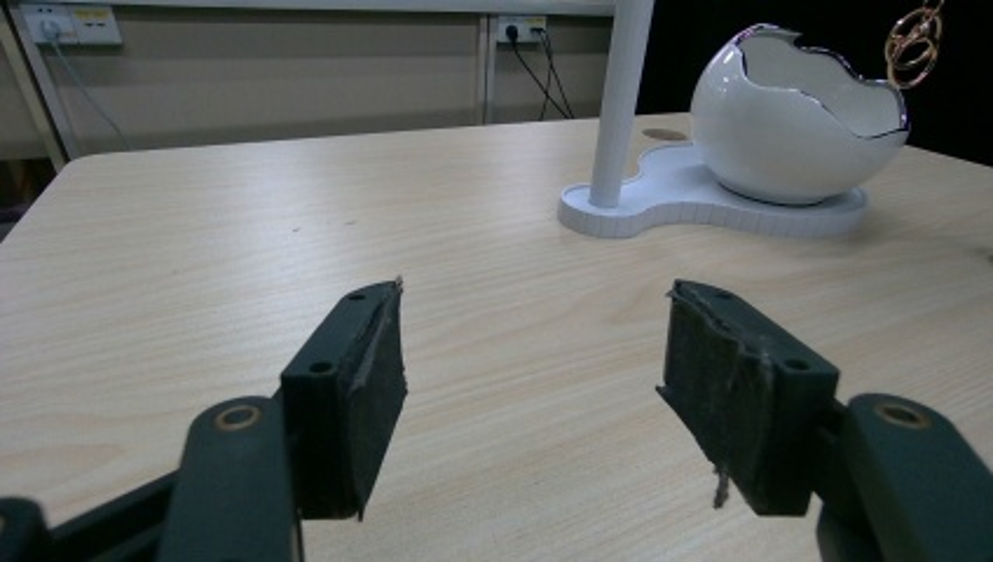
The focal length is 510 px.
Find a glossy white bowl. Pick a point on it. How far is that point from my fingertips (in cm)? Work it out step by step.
Where the fingertips would meet: pixel (539, 314), depth ≈ 11.4 cm
Glossy white bowl: pixel (802, 127), depth ≈ 30.1 cm
Ahead = object depth - fingertip depth = 30.1 - 11.4 = 18.7 cm
Right of the fingertips ≈ 17.3 cm
Down from the fingertips ≈ -9.9 cm
Total distance = sqrt(ahead^2 + right^2 + down^2) = sqrt(18.7^2 + 17.3^2 + (-9.9)^2) = 27.3 cm
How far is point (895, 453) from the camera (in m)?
0.057
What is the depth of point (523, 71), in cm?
171.5
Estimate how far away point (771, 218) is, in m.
0.336
